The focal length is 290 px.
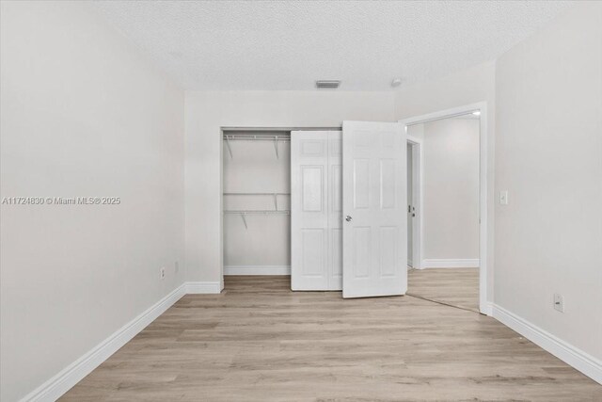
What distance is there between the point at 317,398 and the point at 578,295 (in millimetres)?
1956

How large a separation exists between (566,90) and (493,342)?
2039 millimetres

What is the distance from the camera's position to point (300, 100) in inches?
146

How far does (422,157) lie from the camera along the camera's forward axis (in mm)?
4828

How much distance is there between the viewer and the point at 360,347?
2.29 m

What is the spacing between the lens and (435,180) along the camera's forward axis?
4891 mm

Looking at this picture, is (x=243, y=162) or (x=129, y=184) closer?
(x=129, y=184)

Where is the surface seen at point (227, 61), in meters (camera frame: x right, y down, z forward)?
(-0.74, -1.40, 2.90)

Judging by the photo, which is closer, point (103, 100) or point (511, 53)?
point (103, 100)

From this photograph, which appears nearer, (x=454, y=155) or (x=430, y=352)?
(x=430, y=352)

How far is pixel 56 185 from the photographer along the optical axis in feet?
5.72

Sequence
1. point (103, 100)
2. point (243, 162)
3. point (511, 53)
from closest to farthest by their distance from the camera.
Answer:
1. point (103, 100)
2. point (511, 53)
3. point (243, 162)

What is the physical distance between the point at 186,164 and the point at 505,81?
11.8 ft

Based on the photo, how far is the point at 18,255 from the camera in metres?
1.51

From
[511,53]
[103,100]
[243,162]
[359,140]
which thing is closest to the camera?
[103,100]

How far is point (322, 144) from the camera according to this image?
3.75 metres

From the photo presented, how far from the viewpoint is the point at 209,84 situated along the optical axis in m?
3.47

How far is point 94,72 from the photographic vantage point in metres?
2.06

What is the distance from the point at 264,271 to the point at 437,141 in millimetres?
3599

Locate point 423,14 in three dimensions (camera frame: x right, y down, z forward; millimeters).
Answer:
(927, -1406, 2174)

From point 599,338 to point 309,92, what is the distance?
3.47 meters

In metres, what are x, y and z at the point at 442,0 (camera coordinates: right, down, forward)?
(0.99, -1.41, 2.02)

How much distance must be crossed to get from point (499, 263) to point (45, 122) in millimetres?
3770
